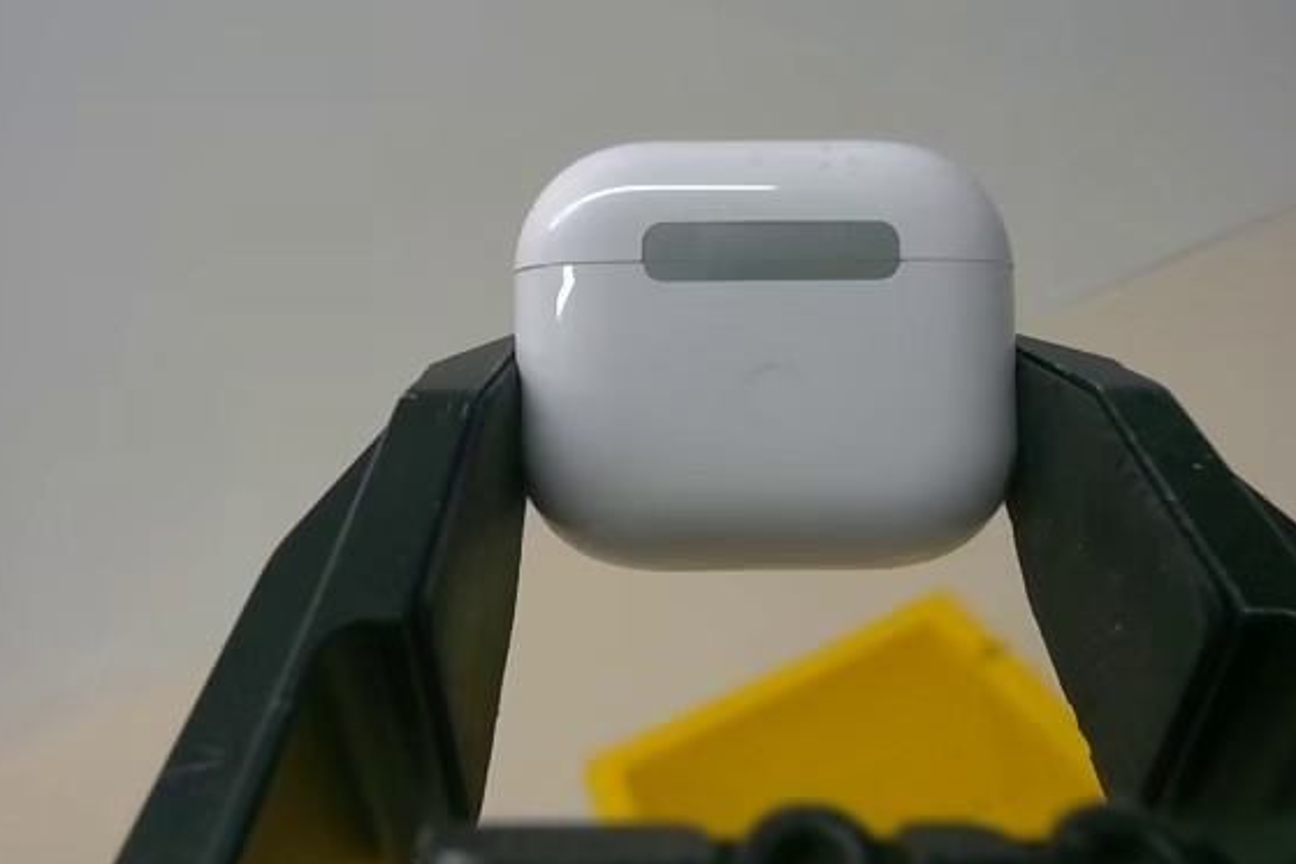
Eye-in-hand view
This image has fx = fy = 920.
What depth does the camera see the white case at? Round it. Answer: About 0.09 m
Is the white case more than 0.085 m in width? Reply YES or NO. Answer: NO
